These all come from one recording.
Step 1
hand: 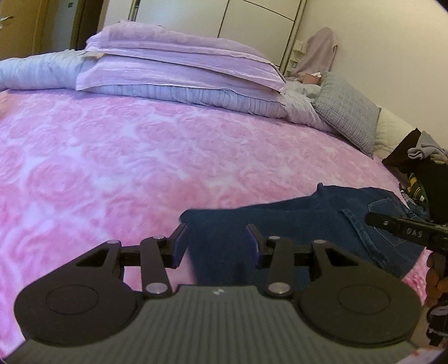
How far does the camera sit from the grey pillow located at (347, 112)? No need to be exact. 86 cm.
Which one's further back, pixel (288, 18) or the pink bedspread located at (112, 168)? Pixel (288, 18).
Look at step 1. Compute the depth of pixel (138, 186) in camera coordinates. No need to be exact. 29 cm.
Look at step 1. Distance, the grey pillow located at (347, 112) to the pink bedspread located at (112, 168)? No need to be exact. 102 cm.
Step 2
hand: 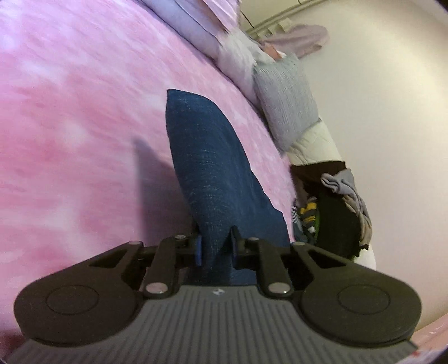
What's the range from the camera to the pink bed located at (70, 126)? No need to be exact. 16 cm.
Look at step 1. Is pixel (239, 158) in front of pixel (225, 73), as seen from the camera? Yes.
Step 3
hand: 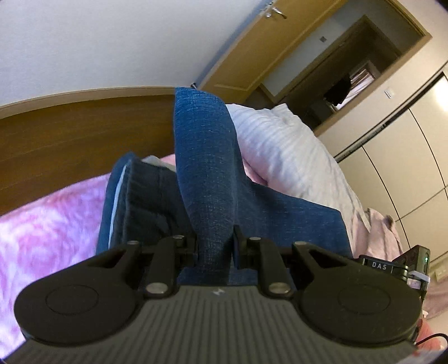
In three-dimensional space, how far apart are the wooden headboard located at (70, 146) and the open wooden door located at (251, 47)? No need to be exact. 156 cm.
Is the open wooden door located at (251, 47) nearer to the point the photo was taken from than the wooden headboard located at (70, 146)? No.
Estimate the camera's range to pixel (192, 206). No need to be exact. 13 cm.
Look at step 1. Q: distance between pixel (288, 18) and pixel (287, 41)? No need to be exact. 28 cm.
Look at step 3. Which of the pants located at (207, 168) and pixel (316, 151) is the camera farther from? Pixel (316, 151).
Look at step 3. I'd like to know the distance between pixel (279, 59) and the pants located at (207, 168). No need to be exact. 226 cm.
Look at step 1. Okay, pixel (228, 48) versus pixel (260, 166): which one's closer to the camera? Pixel (260, 166).
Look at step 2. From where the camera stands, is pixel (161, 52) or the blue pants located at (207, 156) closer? The blue pants located at (207, 156).
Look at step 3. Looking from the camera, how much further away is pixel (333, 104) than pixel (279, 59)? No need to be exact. 163 cm.
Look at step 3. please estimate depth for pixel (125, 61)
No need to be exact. 104 cm.
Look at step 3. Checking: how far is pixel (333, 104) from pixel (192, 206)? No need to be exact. 437 cm.
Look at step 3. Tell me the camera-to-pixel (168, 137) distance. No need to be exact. 138 cm.
